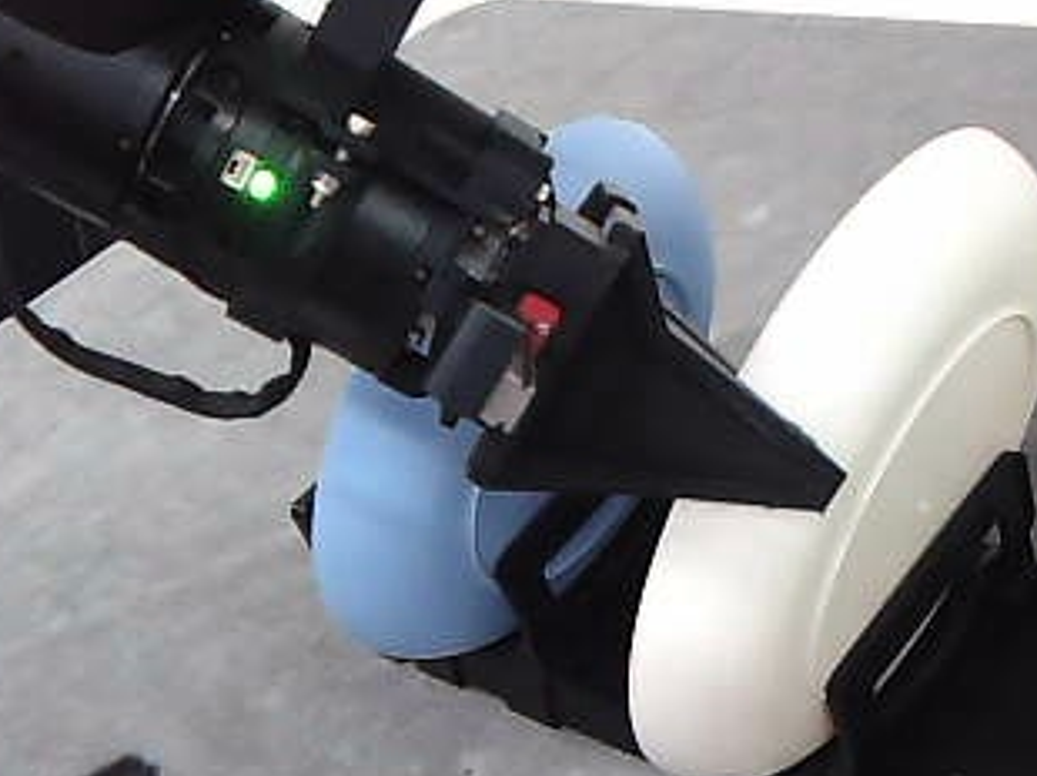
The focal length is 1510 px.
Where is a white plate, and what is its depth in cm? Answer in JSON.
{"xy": [908, 342], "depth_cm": 36.1}
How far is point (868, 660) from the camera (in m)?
0.42
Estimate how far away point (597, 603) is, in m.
0.54
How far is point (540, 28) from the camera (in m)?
1.04
